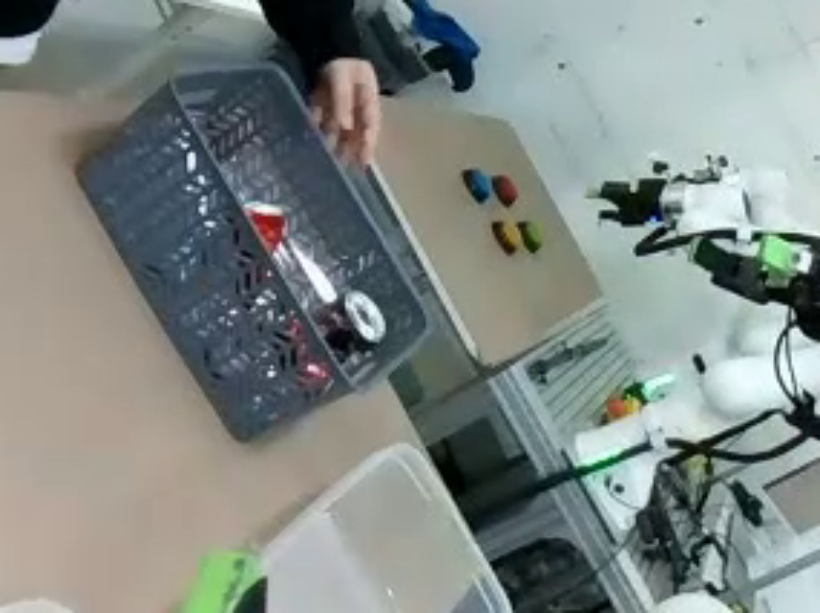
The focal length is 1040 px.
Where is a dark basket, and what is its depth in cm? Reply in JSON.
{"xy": [246, 312], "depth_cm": 80.7}
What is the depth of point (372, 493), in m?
0.997
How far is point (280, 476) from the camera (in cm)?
88.6
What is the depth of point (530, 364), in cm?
182.1
